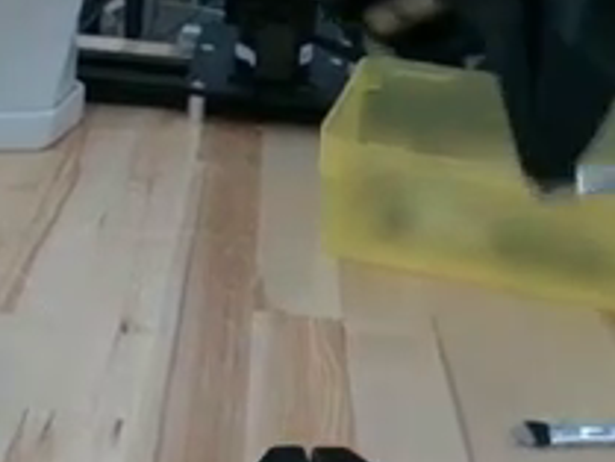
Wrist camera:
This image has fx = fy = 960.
Q1. Estimate the depth separation of pixel (x=369, y=192) relative to pixel (x=83, y=431). (Unit: cm)
A1. approximately 15.0 cm

Q2. Estimate the depth separation of pixel (x=60, y=27) relative to pixel (x=366, y=27). (Unit: cm)
A2. approximately 23.4 cm

Q3. Estimate the depth separation of pixel (x=348, y=257) relative to pixel (x=395, y=451). (Unit: cm)
A3. approximately 15.3 cm

